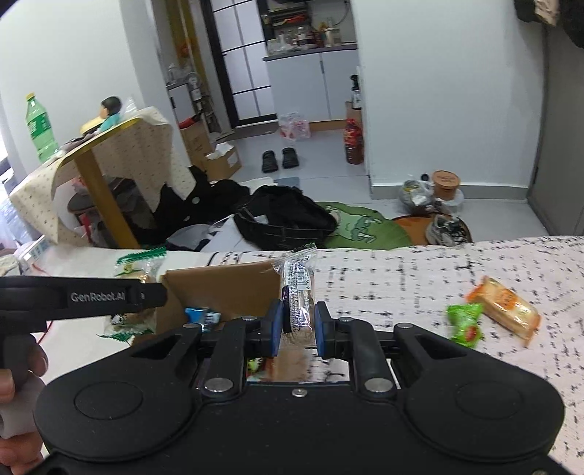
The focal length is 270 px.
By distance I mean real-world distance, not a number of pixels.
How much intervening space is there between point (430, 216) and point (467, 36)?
0.867m

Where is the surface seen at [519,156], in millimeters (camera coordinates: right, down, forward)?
(1133, -428, 1005)

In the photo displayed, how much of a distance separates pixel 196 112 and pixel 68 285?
3013 millimetres

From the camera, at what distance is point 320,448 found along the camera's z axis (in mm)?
38

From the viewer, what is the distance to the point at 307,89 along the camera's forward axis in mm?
2134

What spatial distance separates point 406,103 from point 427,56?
256mm

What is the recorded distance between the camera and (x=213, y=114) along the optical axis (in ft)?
9.182

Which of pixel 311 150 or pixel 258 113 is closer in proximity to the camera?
pixel 311 150

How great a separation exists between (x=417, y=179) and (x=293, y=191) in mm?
645

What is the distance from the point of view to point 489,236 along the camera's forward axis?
3.273 ft

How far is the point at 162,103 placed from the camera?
1.336 m

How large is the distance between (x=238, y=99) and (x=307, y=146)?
4.460 feet

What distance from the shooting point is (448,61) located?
852mm

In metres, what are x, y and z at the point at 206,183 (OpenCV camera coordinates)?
(-0.487, -0.294, 1.340)

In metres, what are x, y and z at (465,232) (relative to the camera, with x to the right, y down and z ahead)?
(0.642, -0.029, 0.913)

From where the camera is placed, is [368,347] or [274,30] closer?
[368,347]

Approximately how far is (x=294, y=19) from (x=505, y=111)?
215.5 cm

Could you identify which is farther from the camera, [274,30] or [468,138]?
[274,30]

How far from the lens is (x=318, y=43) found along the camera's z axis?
1956 millimetres

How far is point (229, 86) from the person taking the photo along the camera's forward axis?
267.8 cm

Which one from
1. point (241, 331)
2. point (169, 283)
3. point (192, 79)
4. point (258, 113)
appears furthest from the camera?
point (258, 113)

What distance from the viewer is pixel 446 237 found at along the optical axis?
89.8 centimetres

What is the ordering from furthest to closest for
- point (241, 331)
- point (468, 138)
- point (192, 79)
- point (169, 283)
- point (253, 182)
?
point (192, 79)
point (253, 182)
point (468, 138)
point (169, 283)
point (241, 331)
